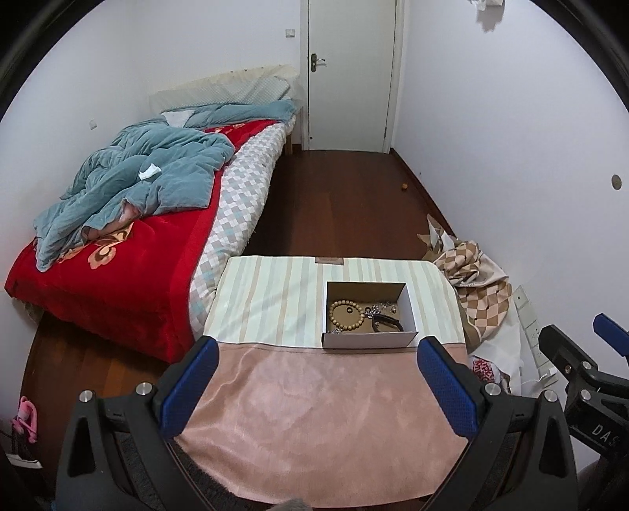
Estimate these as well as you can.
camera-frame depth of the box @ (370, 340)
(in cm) 42.7 centimetres, roughly.
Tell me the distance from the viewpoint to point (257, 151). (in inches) It's 42.7 inches away.
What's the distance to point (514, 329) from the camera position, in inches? Depth: 27.8 inches.
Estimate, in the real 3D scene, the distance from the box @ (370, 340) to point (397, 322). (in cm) Roughly 8.2 centimetres.
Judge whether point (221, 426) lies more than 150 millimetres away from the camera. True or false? true
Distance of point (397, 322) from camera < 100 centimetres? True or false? true
